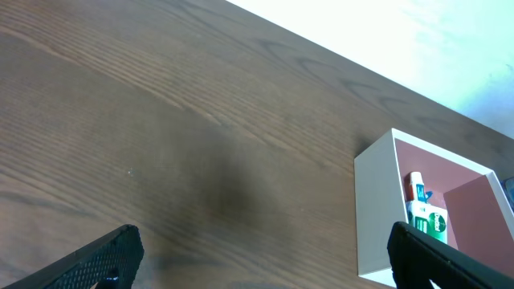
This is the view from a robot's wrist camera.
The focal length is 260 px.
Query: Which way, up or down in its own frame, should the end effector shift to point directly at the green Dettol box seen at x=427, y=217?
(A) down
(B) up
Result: A
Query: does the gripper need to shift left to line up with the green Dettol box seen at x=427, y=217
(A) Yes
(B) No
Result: B
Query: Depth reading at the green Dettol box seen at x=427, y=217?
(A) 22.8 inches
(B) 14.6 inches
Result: B
